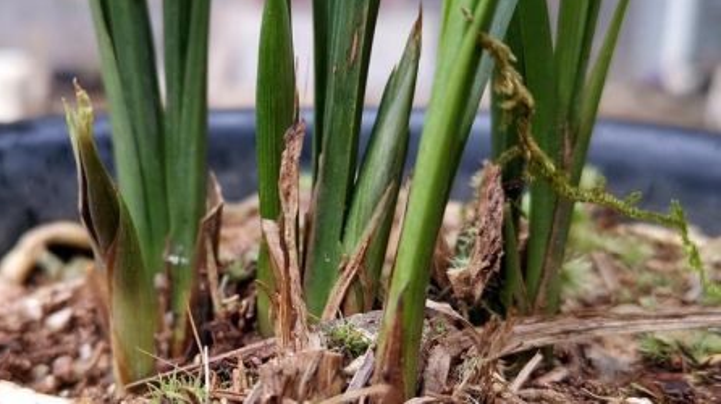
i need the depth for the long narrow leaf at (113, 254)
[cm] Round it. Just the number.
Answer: 49
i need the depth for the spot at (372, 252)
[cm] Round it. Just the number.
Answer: 46
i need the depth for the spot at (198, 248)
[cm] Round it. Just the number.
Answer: 52
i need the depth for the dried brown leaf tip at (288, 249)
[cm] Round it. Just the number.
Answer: 46
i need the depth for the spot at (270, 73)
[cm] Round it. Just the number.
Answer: 45
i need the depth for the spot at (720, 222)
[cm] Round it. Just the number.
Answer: 62
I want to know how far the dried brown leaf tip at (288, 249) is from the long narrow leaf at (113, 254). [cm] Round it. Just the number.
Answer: 6
